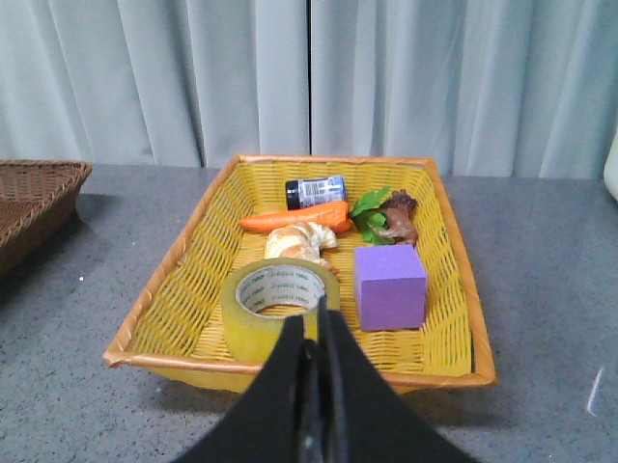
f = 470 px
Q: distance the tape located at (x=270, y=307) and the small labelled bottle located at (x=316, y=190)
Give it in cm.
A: 19.3 cm.
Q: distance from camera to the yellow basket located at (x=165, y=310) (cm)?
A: 43.4 cm.
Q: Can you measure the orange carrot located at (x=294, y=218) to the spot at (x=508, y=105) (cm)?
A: 39.6 cm.
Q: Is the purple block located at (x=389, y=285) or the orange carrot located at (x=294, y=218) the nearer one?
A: The purple block.
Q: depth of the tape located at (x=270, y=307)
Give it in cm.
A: 49.3 cm.
